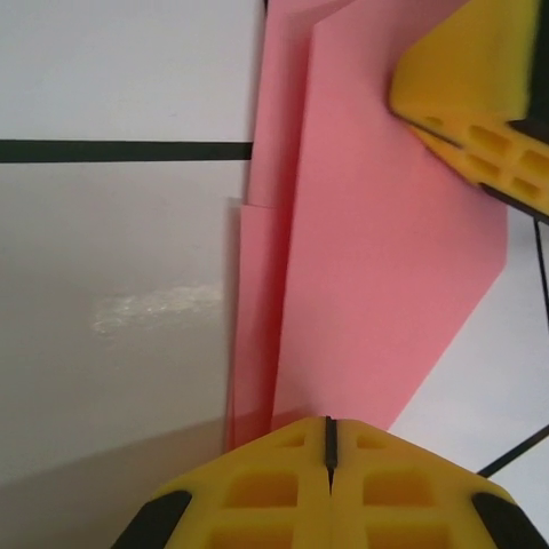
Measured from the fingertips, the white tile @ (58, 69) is 8.7cm away.
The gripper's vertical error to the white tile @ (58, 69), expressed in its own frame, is 7.0cm up.
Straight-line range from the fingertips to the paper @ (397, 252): 5.3cm.
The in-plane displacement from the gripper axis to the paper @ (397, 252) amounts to 1.8cm right and 2.4cm up.
